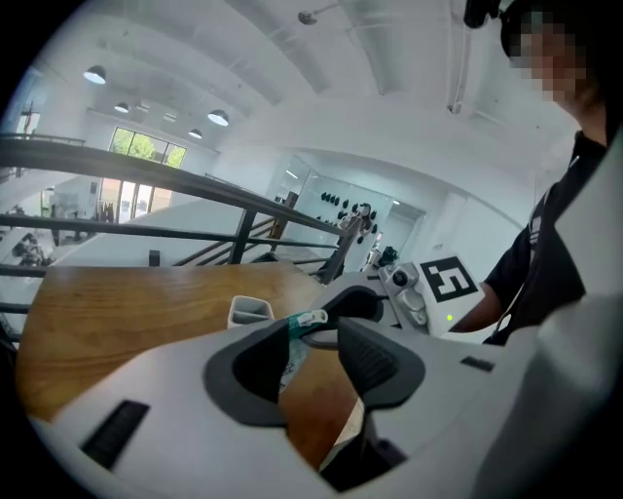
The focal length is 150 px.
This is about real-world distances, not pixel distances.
Straight-line distance, the point at <391, 246> to the point at <264, 154>: 466 centimeters.
Of the point at <264, 154> and the point at <197, 189>, the more distant from the viewpoint is the point at <264, 154>.
When the point at <305, 134> and the point at <244, 185> are compared by distance to the camera, the closer is the point at <305, 134>.
From the point at <244, 185> to the point at <197, 189> it is 397 centimeters.
